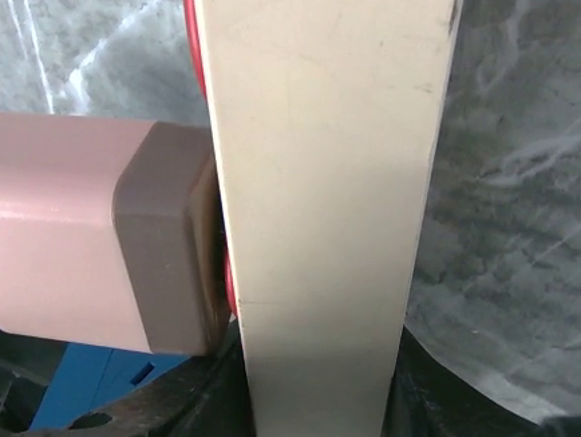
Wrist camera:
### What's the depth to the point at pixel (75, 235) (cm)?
8.7 cm

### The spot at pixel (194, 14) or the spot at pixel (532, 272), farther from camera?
The spot at pixel (532, 272)

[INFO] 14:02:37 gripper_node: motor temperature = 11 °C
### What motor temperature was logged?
11 °C

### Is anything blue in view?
Yes, at the lower left.

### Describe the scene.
A long cream-coloured object runs down the middle of the view, with a pink and brownish-grey object to its left. Behind them is a grey surface with pale, marble-like veins. Dark gripper parts and a bit of blue show along the bottom.

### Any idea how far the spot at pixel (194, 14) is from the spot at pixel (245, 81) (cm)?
1.0 cm

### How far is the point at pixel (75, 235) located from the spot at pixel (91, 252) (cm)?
0.4 cm

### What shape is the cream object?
It looks like a long, straight-sided bar that narrows towards the bottom of the view.

